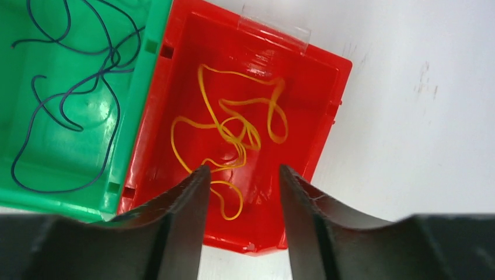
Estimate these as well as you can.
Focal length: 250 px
tool tip to the green plastic bin at <60, 161>: 17.1 centimetres
